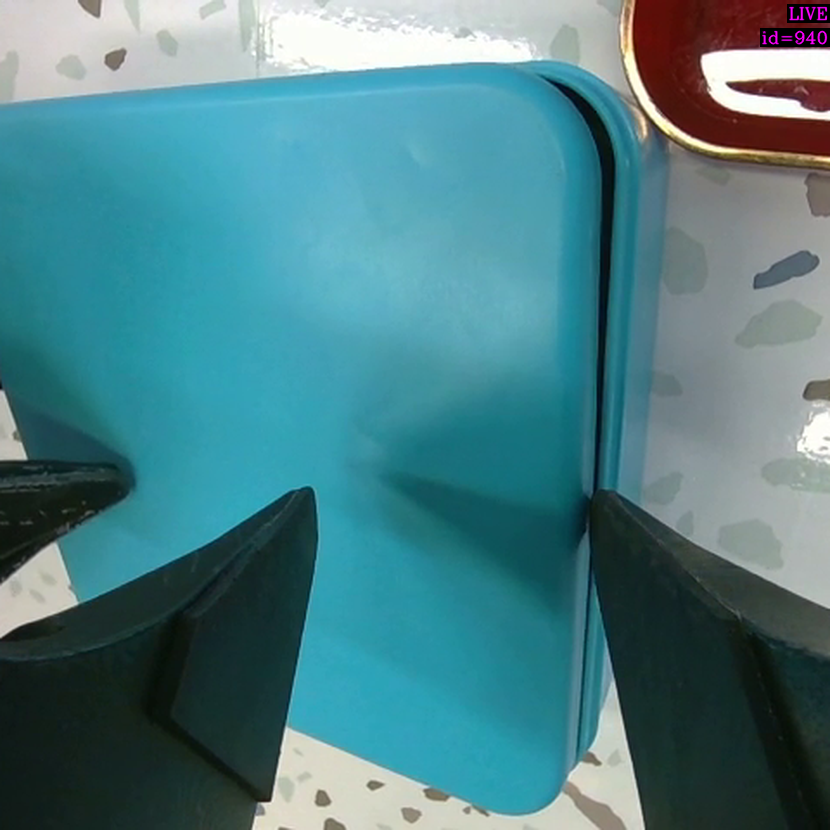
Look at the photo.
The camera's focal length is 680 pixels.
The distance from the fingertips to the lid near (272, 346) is 0.057 meters.
